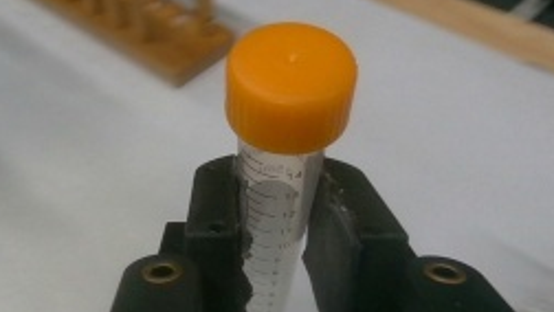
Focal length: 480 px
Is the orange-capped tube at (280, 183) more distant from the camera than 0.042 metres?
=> yes
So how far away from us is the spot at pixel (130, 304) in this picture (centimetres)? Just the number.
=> 6.2
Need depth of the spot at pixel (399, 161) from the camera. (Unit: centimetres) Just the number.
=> 30.9
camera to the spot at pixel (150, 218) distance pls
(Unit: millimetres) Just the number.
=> 264
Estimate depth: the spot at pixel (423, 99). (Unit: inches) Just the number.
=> 13.9
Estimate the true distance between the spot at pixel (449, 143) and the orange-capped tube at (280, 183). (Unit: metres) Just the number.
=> 0.265
